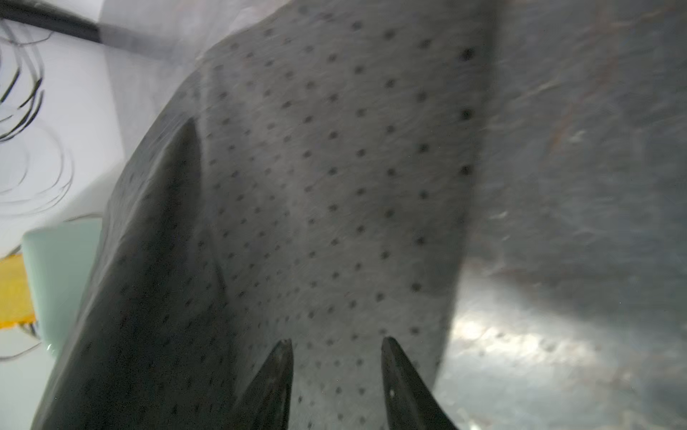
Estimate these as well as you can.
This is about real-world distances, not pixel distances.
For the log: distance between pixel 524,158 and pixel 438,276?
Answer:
Estimated: 0.07 m.
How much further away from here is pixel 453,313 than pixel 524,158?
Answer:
My estimate is 0.03 m.
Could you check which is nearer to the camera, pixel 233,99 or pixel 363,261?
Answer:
Pixel 363,261 sits closer.
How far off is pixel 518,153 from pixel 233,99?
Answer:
Straight line: 0.19 m.
